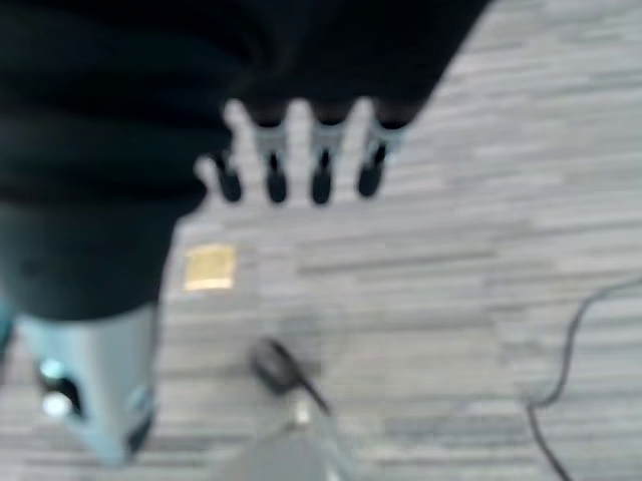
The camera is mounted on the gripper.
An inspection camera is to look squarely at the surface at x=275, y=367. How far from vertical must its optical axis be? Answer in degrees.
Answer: 2°
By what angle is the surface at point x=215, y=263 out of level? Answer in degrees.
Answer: 1°
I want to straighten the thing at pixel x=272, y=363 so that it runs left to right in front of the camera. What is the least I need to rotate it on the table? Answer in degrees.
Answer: 42°
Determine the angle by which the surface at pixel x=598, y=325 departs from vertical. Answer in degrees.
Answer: 90°
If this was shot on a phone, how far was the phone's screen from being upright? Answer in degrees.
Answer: 63°
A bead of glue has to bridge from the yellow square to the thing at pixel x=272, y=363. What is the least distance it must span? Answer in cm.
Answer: 12.1 centimetres
